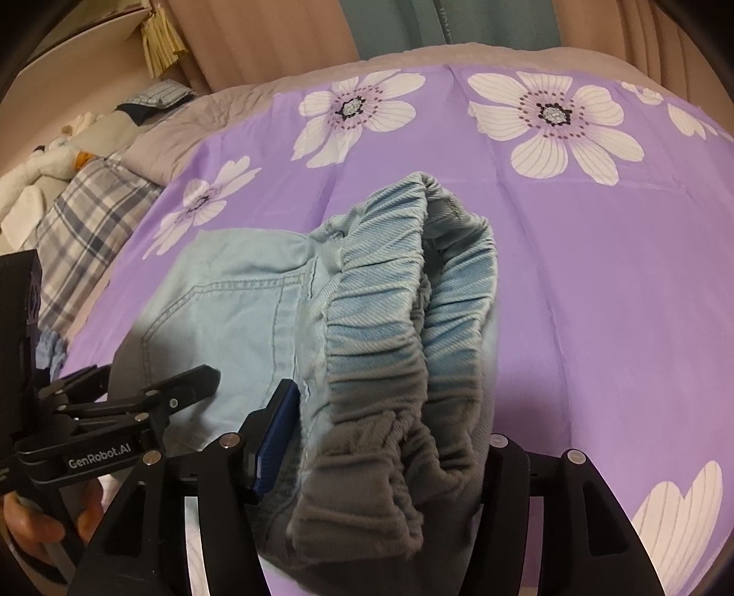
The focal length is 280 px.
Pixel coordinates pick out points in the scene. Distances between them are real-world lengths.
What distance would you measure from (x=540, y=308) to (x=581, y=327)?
3.1cm

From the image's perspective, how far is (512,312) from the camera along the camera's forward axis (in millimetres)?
160

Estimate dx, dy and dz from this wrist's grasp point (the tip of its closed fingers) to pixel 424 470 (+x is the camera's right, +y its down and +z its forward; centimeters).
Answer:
(1.2, 0.1, -7.1)

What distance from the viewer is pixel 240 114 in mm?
720

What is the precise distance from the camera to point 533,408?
0.126 m

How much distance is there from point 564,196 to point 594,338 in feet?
0.452

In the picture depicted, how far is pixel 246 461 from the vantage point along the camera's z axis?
0.065m

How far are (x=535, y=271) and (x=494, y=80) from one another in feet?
1.021

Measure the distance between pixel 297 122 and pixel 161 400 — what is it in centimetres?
50.7

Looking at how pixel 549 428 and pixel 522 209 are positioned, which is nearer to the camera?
pixel 549 428

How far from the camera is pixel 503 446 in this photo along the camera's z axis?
0.224 feet

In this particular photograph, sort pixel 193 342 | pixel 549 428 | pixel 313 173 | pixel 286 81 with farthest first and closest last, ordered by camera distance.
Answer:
pixel 286 81 > pixel 313 173 > pixel 193 342 > pixel 549 428

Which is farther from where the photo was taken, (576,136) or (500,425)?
(576,136)

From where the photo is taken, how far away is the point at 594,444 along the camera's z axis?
0.332 feet

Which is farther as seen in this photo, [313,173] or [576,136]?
[313,173]

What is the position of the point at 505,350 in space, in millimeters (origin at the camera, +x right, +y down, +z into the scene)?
(78, 23, 148)

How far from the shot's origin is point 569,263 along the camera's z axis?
0.543 ft

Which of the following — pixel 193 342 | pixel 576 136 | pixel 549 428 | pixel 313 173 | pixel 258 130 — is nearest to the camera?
pixel 549 428

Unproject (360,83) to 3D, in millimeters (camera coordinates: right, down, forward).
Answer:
(-15, -455, 437)

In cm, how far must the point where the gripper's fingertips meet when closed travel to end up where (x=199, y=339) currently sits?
10.5

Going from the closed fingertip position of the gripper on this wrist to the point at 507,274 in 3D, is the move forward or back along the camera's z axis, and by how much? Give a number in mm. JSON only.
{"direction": "forward", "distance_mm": 47}

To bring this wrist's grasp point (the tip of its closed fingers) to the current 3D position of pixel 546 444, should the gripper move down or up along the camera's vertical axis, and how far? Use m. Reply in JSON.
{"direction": "down", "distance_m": 0.031}

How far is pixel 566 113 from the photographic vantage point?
20.8 centimetres

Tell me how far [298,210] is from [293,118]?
27.6 centimetres

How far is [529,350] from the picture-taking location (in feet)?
0.471

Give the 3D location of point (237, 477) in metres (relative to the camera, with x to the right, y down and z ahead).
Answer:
(-0.034, 0.044, 0.060)

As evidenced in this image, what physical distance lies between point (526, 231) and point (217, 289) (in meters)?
0.221
